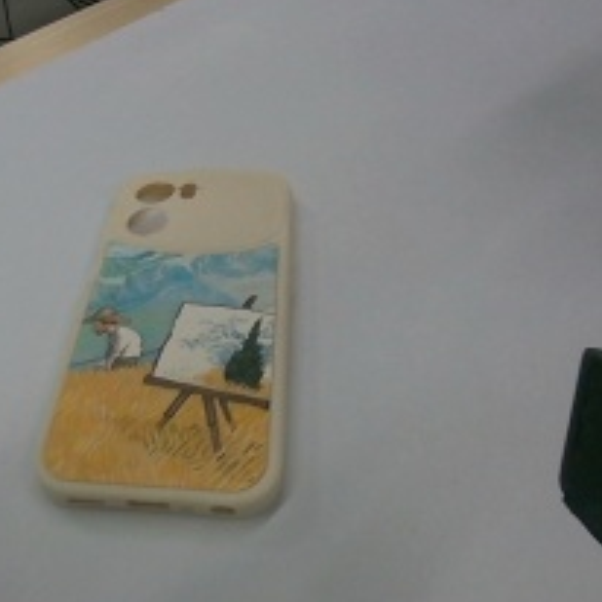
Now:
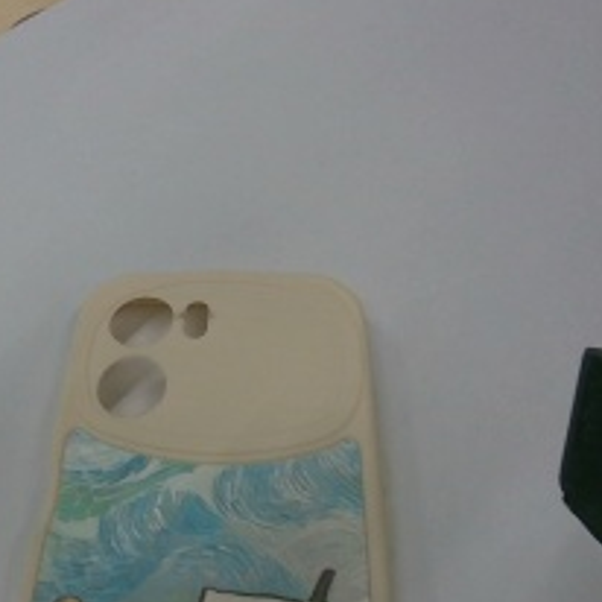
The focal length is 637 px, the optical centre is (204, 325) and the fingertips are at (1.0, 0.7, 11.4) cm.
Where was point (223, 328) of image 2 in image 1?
[204, 194]
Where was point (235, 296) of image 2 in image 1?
[213, 180]
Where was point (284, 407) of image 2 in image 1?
[237, 229]
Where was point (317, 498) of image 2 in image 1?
[250, 267]
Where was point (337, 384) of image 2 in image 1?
[269, 220]
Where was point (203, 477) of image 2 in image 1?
[186, 259]
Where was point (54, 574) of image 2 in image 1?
[99, 299]
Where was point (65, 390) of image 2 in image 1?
[108, 224]
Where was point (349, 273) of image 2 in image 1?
[288, 177]
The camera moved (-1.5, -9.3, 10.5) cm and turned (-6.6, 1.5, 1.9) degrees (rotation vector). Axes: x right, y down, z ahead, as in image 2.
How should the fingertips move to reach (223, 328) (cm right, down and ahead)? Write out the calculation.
In image 1: (204, 194)
Lens distortion: small
With the camera's turn undone = (204, 194) rotated by (6.6, -1.5, -1.9) degrees = (181, 116)
Shift in y = 116 − 328 = -212 px
Pixels from centre = 116 − 325 = -209 px
Depth = (focal length × move down − pixels from centre × move ahead) / shift = (637 × (-9.3) − (-209) × 10.5) / (-212) = (-5924.1 − (-2194.5)) / (-212) = -3729.6 / (-212) = 17.6 cm
Right of the camera = (x − centre x) × depth / focal length = (223 − 204) × 17.6 / 637 = 0.5 cm
Down from the camera = (y − centre y) × depth / focal length = (328 − 325) × 17.6 / 637 = 0.1 cm
From the fingertips = (right, down, depth) − fingertips = (0.5, 0.1, 17.6) − (1.0, 0.7, 11.4) = (-0.5, -0.6, 6.2) cm
Between the fingers? no
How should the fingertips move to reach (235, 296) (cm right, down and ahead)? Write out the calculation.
In image 1: (213, 180)
Lens distortion: small
With the camera's turn undone = (213, 180) rotated by (6.6, -1.5, -1.9) degrees = (190, 100)
Shift in y = 100 − 296 = -196 px
Pixels from centre = 100 − 325 = -225 px
Depth = (focal length × move down − pixels from centre × move ahead) / shift = (637 × (-9.3) − (-225) × 10.5) / (-196) = (-5924.1 − (-2362.5)) / (-196) = -3561.6 / (-196) = 18.2 cm
Right of the camera = (x − centre x) × depth / focal length = (235 − 204) × 18.2 / 637 = 0.9 cm
Down from the camera = (y − centre y) × depth / focal length = (296 − 325) × 18.2 / 637 = -0.8 cm
From the fingertips = (right, down, depth) − fingertips = (0.9, -0.8, 18.2) − (1.0, 0.7, 11.4) = (-0.1, -1.5, 6.8) cm
Between the fingers? no
